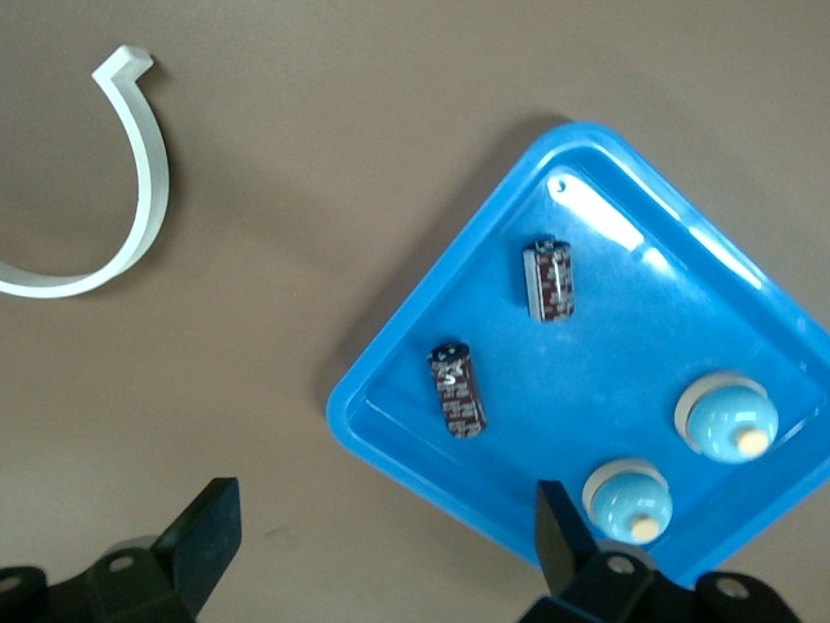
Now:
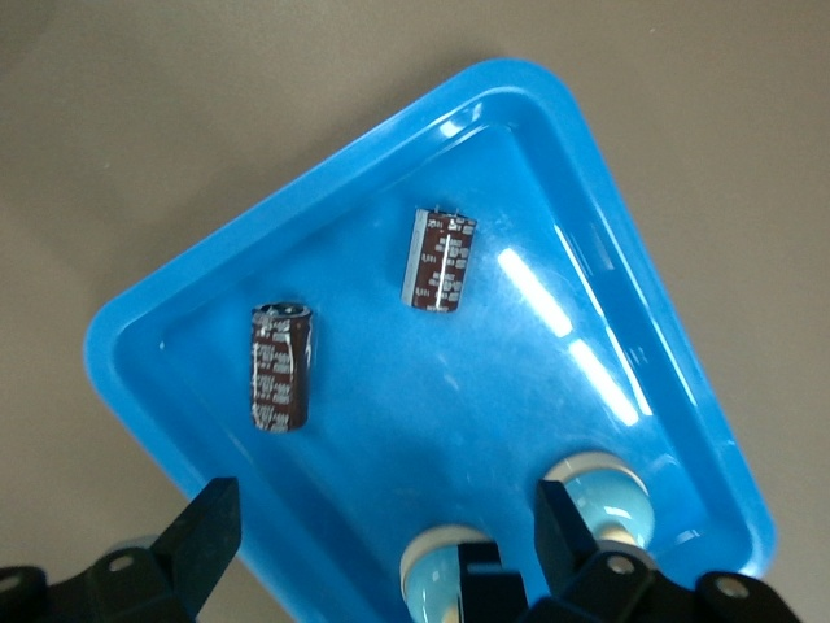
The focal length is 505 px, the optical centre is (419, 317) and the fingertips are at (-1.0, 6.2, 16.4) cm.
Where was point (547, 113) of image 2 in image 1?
[600, 150]
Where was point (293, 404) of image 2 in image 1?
[477, 413]
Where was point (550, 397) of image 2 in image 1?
[663, 345]
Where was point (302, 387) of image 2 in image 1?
[477, 399]
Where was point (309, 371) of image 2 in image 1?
[477, 385]
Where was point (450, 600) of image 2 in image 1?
[631, 515]
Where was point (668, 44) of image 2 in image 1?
[678, 50]
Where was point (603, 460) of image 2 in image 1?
[720, 379]
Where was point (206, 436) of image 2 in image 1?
[421, 453]
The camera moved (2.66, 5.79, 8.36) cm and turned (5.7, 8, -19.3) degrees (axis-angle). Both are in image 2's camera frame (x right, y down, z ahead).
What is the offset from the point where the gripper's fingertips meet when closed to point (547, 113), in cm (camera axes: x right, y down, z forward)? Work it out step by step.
In image 1: (600, 150)
Lens distortion: small
With the camera's turn undone = (600, 150) rotated by (-5.7, -8, 19.3) degrees = (555, 262)
Shift in y = 262 - 113 = 149 px
Pixels from centre = 262 - 317 = -55 px
Depth = (focal length * move down - pixels from centre * move ahead) / shift = (505 * 5.79 - (-55) * 8.36) / 149 = (2923.95 - (-459.8)) / 149 = 3383.75 / 149 = 22.7 cm
Right of the camera = (x - centre x) * depth / focal length = (547 - 419) * 22.7 / 505 = 5.8 cm
Down from the camera = (y - centre y) * depth / focal length = (113 - 317) * 22.7 / 505 = -9.2 cm
From the fingertips = (right, down, depth) - fingertips = (5.8, -9.2, 22.7) - (-1.0, 6.2, 16.4) = (6.8, -15.4, 6.3) cm
If I closed now, would that point be between the fingertips? no
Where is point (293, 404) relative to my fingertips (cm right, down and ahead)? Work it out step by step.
In image 1: (477, 413)
Lens distortion: small
With the camera's turn undone = (477, 413) rotated by (-5.7, -8, 19.3) degrees = (364, 467)
Shift in x = 364 - 293 = 71 px
Pixels from centre = 364 - 419 = -55 px
Depth = (focal length * move right - pixels from centre * move ahead) / shift = (505 * 2.66 - (-55) * 8.36) / 71 = (1343.3 - (-459.8)) / 71 = 1803.1 / 71 = 25.4 cm
Right of the camera = (x - centre x) * depth / focal length = (293 - 419) * 25.4 / 505 = -6.3 cm
Down from the camera = (y - centre y) * depth / focal length = (404 - 317) * 25.4 / 505 = 4.4 cm
From the fingertips = (right, down, depth) - fingertips = (-6.3, 4.4, 25.4) - (-1.0, 6.2, 16.4) = (-5.3, -1.8, 9.0) cm
If I closed now, would that point be between the fingertips? no
